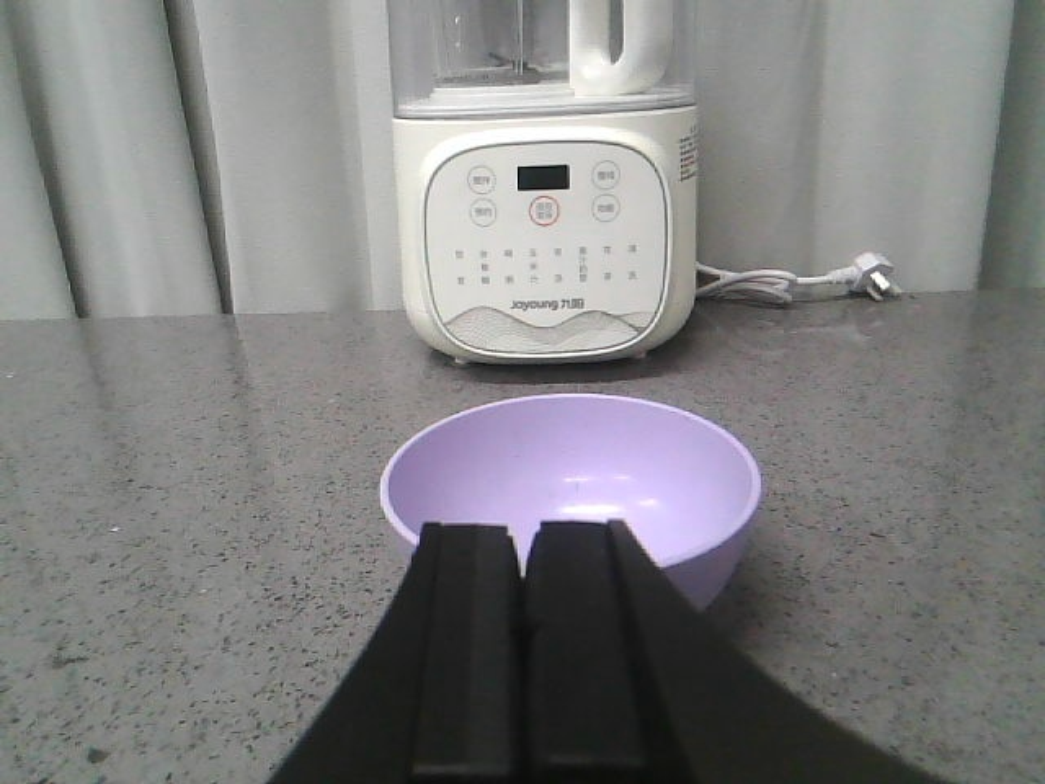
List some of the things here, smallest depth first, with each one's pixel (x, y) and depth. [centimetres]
1. purple bowl: [684, 485]; 31.6 cm
2. white blender: [546, 154]; 46.7 cm

